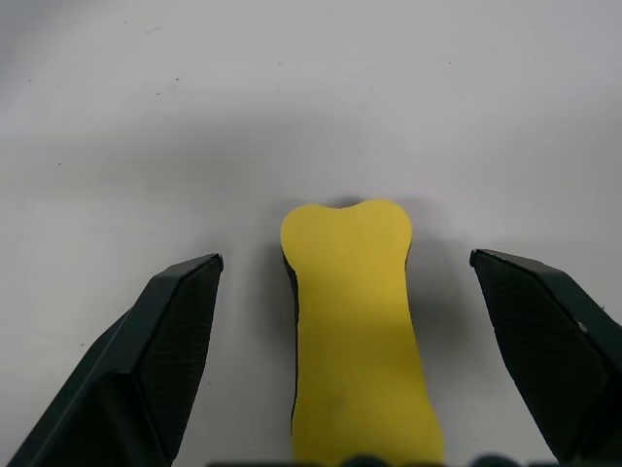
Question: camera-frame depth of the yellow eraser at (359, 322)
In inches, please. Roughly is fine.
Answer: Maybe 4 in.

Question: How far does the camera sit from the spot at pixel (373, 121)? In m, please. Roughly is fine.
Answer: It's 0.14 m away.

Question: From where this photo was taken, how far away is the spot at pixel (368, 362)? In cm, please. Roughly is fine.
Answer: Close to 9 cm.

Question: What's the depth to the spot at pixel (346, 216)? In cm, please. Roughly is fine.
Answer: Estimated at 10 cm.

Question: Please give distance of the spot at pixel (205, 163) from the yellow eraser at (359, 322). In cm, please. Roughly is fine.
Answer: Roughly 8 cm in a straight line.

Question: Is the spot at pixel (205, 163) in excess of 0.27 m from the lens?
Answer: nope

